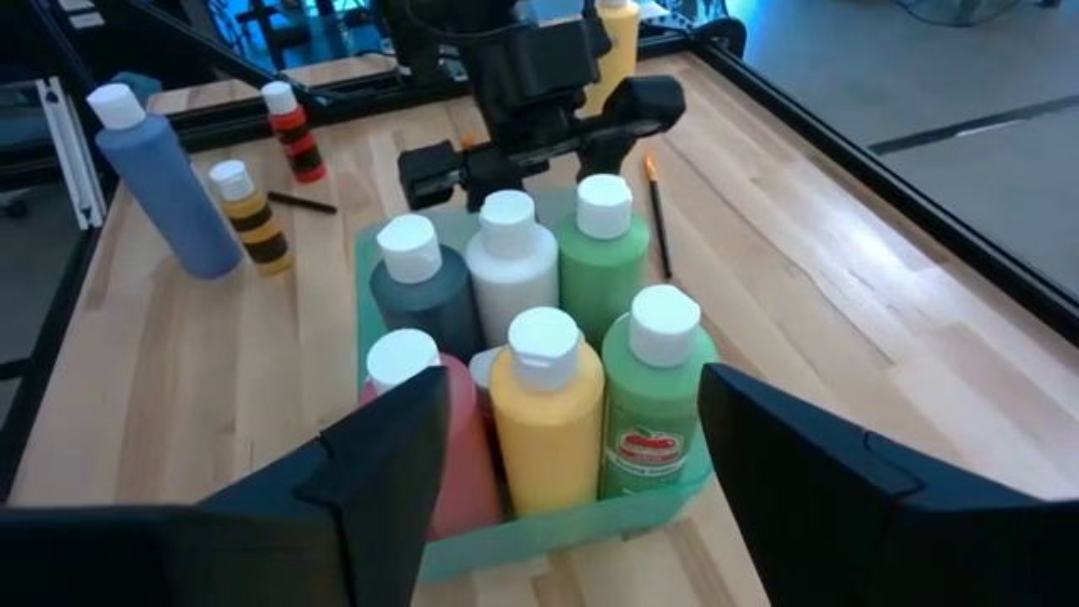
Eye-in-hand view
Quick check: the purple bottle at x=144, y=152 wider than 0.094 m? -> nope
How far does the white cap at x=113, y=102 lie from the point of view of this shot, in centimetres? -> 38 cm.
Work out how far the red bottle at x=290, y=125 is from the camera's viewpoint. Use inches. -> 21 in from the camera.
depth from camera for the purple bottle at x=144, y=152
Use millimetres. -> I'd say 397 mm.
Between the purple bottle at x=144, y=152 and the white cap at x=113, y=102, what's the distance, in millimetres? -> Looks like 37 mm.
